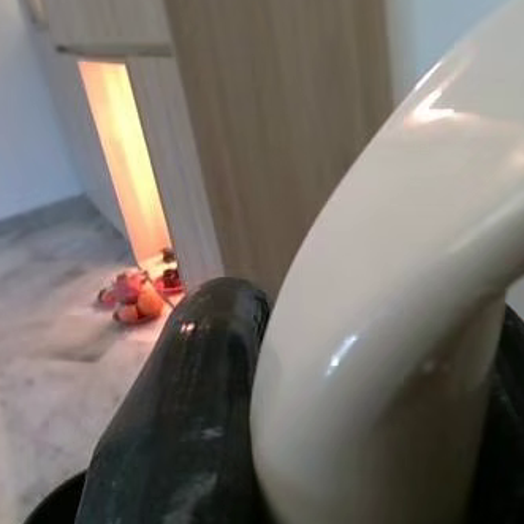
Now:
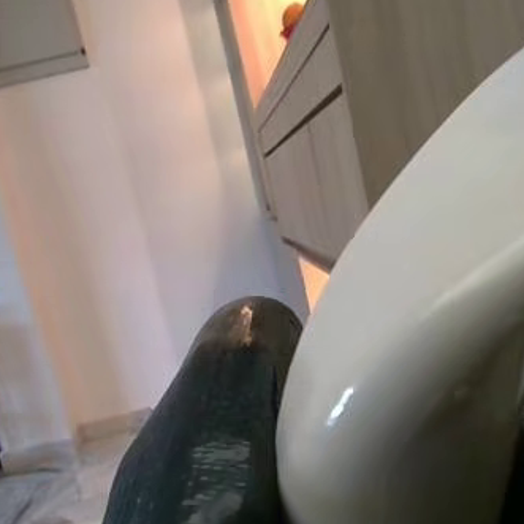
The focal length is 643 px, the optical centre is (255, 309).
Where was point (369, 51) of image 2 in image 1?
out of view
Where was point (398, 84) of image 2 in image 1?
out of view
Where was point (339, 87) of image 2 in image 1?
out of view
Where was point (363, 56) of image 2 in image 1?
out of view
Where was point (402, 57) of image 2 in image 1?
out of view
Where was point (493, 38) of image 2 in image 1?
out of view
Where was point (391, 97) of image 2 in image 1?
out of view
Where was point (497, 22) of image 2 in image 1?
out of view
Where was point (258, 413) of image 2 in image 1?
on the gripper
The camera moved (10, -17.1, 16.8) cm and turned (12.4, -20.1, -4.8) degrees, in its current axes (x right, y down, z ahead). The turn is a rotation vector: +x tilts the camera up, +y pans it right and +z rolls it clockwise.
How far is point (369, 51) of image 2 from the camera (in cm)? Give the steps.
Same point in image 1: out of view, so can't triangulate
Depth ≈ 93.3 cm
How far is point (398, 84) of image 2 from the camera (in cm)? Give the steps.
Same point in image 1: out of view, so can't triangulate
Depth ≈ 93.3 cm
